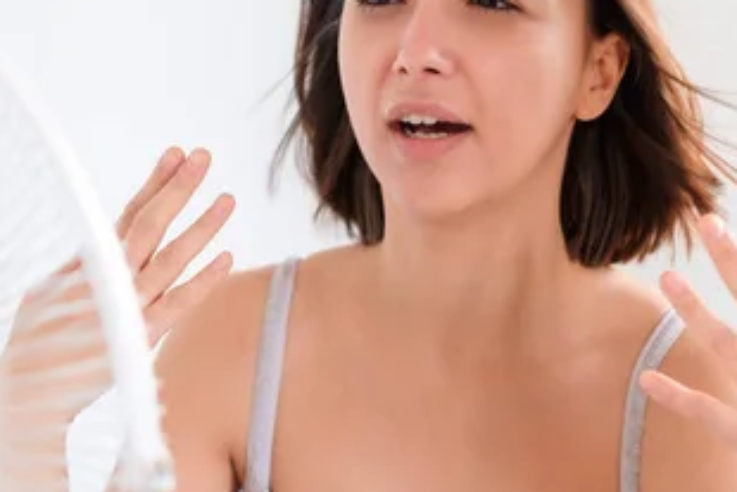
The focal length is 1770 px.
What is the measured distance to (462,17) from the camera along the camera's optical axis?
111cm

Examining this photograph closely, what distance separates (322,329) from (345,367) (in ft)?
0.12

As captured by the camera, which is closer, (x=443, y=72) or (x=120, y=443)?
(x=120, y=443)

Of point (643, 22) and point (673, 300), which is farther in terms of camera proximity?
point (643, 22)

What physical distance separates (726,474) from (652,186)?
232 mm

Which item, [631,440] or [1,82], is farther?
[631,440]

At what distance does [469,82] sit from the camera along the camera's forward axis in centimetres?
110

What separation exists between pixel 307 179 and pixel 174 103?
0.56 m

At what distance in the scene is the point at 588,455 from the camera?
3.81 ft

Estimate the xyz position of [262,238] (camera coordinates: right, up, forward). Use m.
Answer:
(-0.12, 0.01, 2.06)

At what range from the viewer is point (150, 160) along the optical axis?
6.07 feet

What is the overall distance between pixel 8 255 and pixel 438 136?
584 millimetres

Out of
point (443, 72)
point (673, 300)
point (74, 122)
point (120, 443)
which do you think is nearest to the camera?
point (120, 443)

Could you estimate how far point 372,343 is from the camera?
4.07ft

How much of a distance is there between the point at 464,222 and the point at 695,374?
0.18 m

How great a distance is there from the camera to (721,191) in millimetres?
1272

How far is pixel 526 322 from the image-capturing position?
121 centimetres

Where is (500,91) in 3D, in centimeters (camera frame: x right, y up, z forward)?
(8, 10, 110)

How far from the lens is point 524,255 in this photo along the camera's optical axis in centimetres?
122

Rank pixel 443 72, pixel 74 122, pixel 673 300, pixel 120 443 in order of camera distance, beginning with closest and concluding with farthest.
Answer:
pixel 120 443, pixel 673 300, pixel 443 72, pixel 74 122

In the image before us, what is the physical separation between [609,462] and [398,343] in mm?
174

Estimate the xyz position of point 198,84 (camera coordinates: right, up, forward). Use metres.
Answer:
(-0.19, 0.18, 1.93)

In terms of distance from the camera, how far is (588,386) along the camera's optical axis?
1.18 meters
